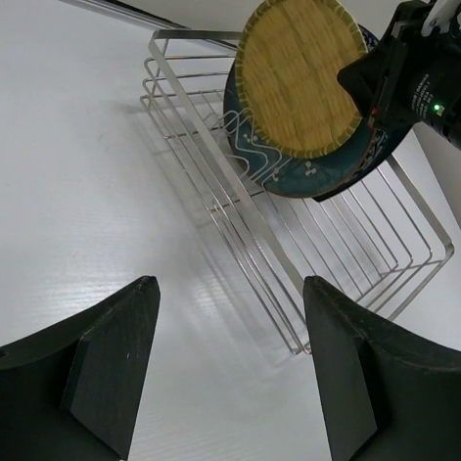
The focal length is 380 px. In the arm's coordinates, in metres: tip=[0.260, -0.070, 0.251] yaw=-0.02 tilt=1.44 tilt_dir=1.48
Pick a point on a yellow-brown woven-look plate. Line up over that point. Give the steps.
Yellow-brown woven-look plate: pixel (297, 43)
Spot straight below the gripper: (95, 383)
Gap right in the picture ≈ 0.106 m
Gap up in the picture ≈ 0.321 m
Picture right, in the arm's axes = (cos(yaw), sin(yaw)) = (cos(-0.02), sin(-0.02)) = (1.000, -0.020)
Picture up, in the arm's axes = (-sin(yaw), cos(yaw)) = (0.020, 1.000)
Move = gap right · picture right + gap up · picture up = 0.106 · (1.000, -0.020) + 0.321 · (0.020, 1.000) = (0.112, 0.319) m
New position = tip + move = (0.260, -0.070) + (0.112, 0.319) = (0.372, 0.249) m
Distance to move = √(0.112² + 0.319²) = 0.338 m
Already lined up (within 0.02 m)? 0.338 ≥ 0.02, so no
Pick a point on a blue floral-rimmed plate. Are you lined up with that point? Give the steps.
Blue floral-rimmed plate: pixel (297, 178)
Spot straight below the gripper: (95, 383)
Gap right in the picture ≈ 0.177 m
Gap up in the picture ≈ 0.243 m
Picture right, in the arm's axes = (cos(yaw), sin(yaw)) = (cos(-0.02), sin(-0.02)) = (1.000, -0.020)
Picture up, in the arm's axes = (-sin(yaw), cos(yaw)) = (0.020, 1.000)
Move = gap right · picture right + gap up · picture up = 0.177 · (1.000, -0.020) + 0.243 · (0.020, 1.000) = (0.182, 0.239) m
New position = tip + move = (0.260, -0.070) + (0.182, 0.239) = (0.442, 0.169) m
Distance to move = √(0.182² + 0.239²) = 0.300 m
Lined up (within 0.02 m)? 0.300 ≥ 0.02, so no
